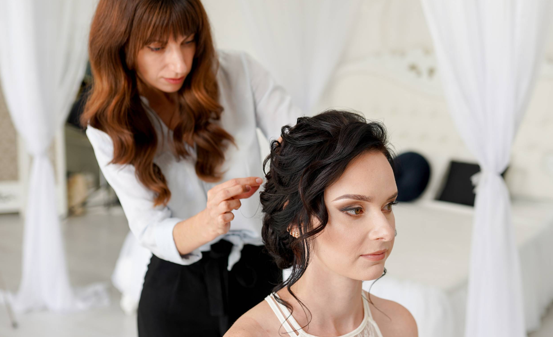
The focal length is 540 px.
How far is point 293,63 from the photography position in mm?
3122

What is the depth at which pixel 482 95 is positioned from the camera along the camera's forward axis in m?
1.89

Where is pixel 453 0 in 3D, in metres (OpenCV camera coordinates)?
(0.58, -0.56, 1.78)

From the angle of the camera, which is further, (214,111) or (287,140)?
(214,111)

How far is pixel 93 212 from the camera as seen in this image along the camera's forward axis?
5543 millimetres

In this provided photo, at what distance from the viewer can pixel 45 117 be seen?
10.3ft

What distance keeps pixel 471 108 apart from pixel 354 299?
107 centimetres

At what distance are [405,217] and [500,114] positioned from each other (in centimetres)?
156

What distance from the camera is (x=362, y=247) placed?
3.33 ft

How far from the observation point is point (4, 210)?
17.6ft

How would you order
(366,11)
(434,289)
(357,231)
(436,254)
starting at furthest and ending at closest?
(366,11) > (436,254) > (434,289) > (357,231)

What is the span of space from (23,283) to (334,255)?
2789 millimetres

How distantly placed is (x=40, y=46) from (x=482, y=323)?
8.60 feet

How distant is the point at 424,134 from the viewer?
13.6 ft

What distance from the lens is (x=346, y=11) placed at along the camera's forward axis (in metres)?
3.36

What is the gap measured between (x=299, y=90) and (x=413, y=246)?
1.12m

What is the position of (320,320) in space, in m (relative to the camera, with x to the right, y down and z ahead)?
(0.09, 0.31, 1.11)

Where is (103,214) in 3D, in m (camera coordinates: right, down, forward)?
(-1.78, 0.47, 5.51)

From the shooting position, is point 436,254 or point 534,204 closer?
point 436,254

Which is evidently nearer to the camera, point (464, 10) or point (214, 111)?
point (214, 111)

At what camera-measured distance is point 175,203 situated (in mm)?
1440

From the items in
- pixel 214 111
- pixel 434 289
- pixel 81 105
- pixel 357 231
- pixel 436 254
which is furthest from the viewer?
pixel 436 254

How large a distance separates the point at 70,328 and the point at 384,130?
2.59m
